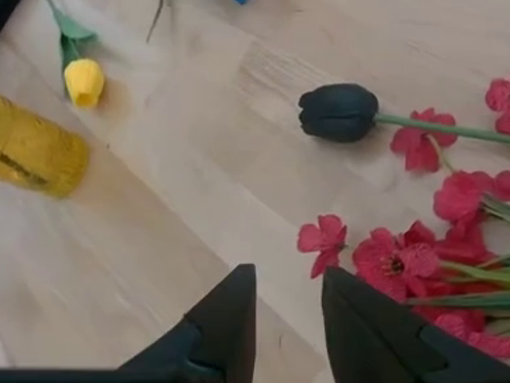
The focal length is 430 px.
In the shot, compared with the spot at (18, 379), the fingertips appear higher.
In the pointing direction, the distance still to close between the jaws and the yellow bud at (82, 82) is 28.8 cm.
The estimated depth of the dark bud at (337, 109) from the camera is 24.1 cm.
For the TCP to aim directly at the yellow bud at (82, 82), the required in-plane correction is 15.9 cm left and 2.7 cm up.
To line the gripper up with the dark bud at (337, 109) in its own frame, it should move 3.7 cm right and 2.2 cm up.
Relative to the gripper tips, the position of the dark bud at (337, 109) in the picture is higher.
